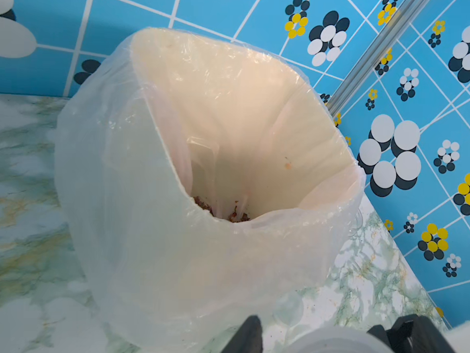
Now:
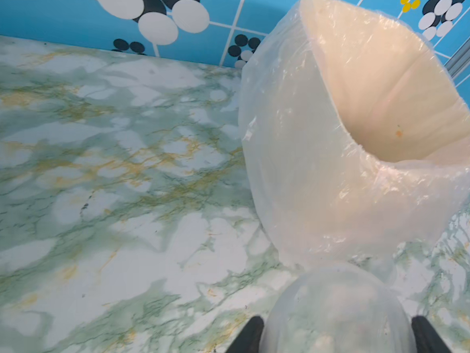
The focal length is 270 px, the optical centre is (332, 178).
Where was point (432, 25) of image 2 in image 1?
[321, 50]
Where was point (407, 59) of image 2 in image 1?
[284, 92]
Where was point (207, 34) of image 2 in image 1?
[35, 59]
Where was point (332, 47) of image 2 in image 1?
[193, 83]
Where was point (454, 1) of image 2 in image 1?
[337, 29]
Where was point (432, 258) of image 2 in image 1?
[340, 279]
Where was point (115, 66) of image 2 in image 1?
out of view
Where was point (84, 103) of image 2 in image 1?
out of view
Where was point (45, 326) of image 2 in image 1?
out of view
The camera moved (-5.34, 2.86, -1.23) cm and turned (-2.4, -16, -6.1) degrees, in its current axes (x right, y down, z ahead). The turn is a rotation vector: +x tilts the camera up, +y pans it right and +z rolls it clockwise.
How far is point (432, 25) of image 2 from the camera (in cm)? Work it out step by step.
Match in image 1: (321, 50)
Lens distortion: small, but non-square pixels can throw off triangulation
Estimated depth ≈ 65.5 cm
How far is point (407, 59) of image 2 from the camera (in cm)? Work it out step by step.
Match in image 1: (284, 92)
Lens distortion: small, but non-square pixels can throw off triangulation
Estimated depth ≈ 37.9 cm
